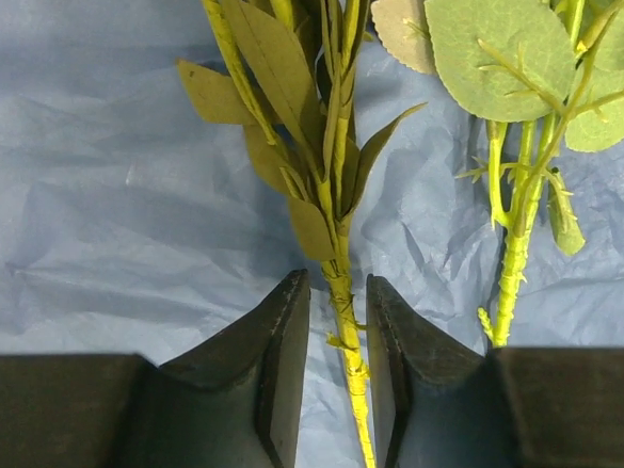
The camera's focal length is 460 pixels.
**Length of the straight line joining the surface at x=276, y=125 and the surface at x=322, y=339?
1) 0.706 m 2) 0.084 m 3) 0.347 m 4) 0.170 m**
2)

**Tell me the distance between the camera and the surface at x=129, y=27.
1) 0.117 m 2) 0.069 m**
1)

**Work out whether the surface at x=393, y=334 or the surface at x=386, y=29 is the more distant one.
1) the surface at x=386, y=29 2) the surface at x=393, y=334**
1)

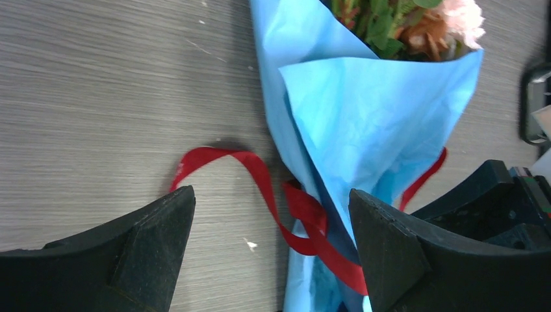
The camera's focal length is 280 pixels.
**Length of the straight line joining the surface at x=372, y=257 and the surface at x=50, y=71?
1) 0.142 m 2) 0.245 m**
2)

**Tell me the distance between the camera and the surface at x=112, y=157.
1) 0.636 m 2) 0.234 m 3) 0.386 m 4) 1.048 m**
2)

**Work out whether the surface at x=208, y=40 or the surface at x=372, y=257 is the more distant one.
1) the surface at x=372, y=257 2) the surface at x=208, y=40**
2)

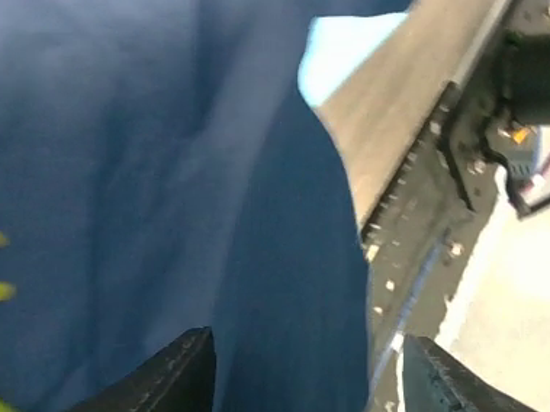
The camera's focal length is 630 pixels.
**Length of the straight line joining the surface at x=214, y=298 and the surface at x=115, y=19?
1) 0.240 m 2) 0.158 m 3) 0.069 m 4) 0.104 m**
4)

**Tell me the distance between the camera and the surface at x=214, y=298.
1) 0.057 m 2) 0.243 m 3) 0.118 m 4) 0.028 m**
2)

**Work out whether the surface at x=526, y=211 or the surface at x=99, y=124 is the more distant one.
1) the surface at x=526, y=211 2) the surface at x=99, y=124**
1)

